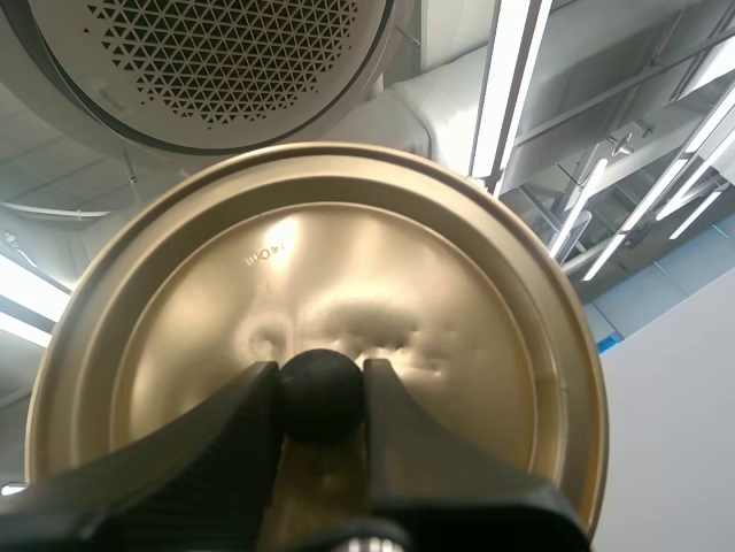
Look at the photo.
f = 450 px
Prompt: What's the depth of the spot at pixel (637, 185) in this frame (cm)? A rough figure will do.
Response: roughly 407 centimeters

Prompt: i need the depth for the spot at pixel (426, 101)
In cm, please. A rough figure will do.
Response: roughly 214 centimeters

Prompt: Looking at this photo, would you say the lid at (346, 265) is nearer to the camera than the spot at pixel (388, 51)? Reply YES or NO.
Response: YES

